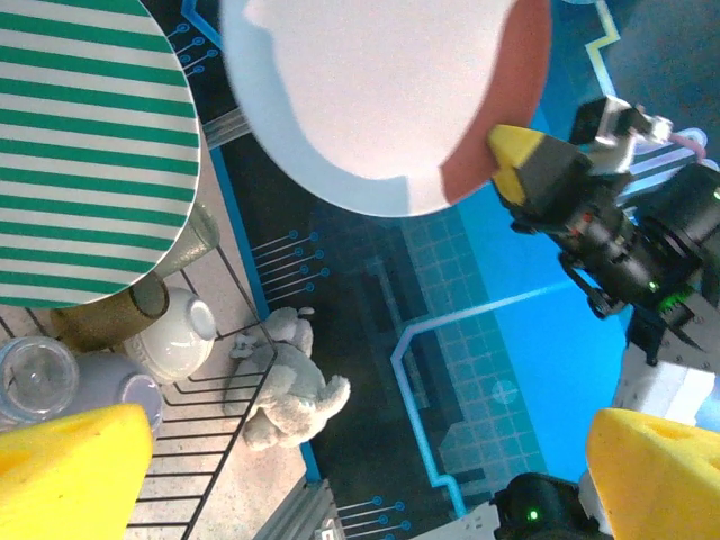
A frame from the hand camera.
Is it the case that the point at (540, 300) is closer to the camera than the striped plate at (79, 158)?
No.
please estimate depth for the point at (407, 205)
34.3 cm.
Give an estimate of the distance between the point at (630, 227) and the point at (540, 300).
41.3 cm.
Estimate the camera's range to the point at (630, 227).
36.8 cm.
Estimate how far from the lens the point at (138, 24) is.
27.7 cm.
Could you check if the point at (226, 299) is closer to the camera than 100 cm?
Yes.
